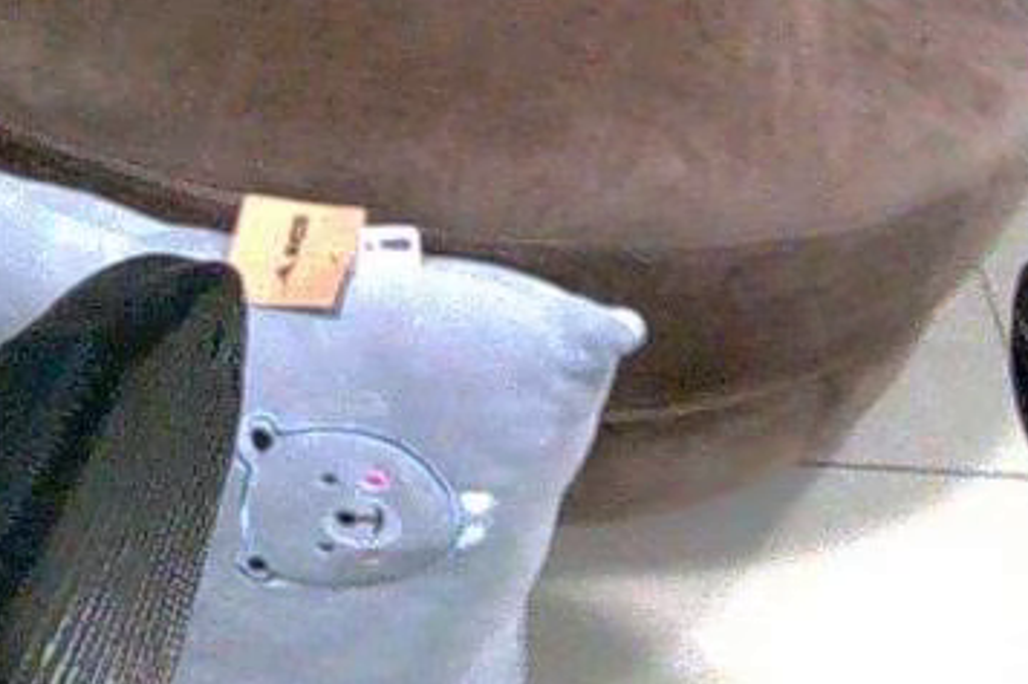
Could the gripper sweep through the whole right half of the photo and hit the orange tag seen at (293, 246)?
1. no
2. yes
1
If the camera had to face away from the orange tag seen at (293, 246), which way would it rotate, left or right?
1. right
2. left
1
